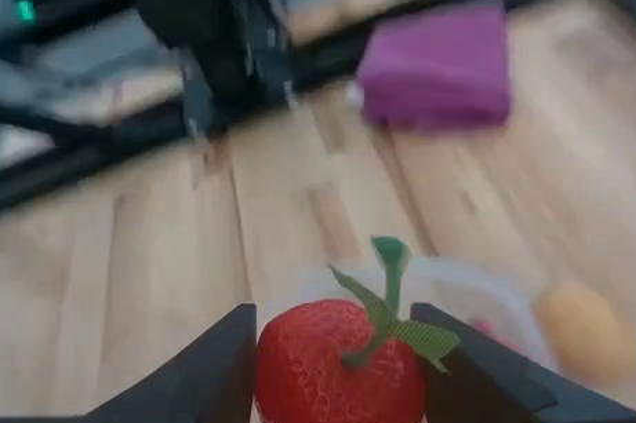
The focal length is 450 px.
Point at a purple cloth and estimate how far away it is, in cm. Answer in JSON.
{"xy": [433, 73], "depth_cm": 38.6}
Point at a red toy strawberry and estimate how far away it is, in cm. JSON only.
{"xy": [340, 385], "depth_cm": 9.0}
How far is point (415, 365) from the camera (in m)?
0.10
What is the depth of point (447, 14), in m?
0.43
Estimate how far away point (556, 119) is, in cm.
36.5
